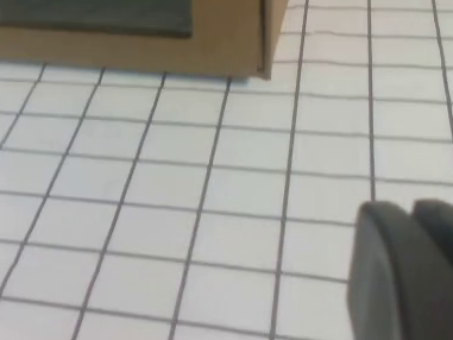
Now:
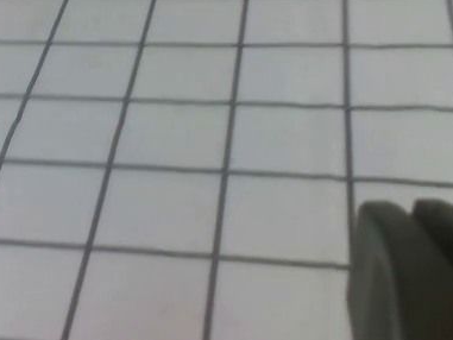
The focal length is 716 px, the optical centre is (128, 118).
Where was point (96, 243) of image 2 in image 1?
out of view
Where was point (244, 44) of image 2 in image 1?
[285, 220]
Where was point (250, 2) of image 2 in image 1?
[290, 180]
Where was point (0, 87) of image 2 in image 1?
[79, 244]
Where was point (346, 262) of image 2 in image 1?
out of view
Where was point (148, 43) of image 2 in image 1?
[203, 212]
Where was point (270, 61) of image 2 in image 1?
[307, 237]
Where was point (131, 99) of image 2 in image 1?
[189, 264]
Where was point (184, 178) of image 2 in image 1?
out of view
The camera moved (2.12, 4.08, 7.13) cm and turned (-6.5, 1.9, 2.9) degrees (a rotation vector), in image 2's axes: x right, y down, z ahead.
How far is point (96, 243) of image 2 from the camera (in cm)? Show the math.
Same point in image 1: out of view, so can't triangulate
Depth by eye ≈ 26.6 cm
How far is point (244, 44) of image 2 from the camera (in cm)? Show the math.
Same point in image 1: (285, 220)
Lens distortion: small
With the camera's turn undone = (285, 220) rotated by (6.5, -1.9, -2.9) degrees = (262, 130)
Shift in y = 130 - 44 = 86 px
Pixels from centre = 130 - 118 = 12 px
Depth = (focal length · move down - pixels from centre · move ahead) / shift = (716 · 4.08 - 12 · 7.13) / 86 = (2921.28 - 85.56) / 86 = 2835.72 / 86 = 33.0 cm
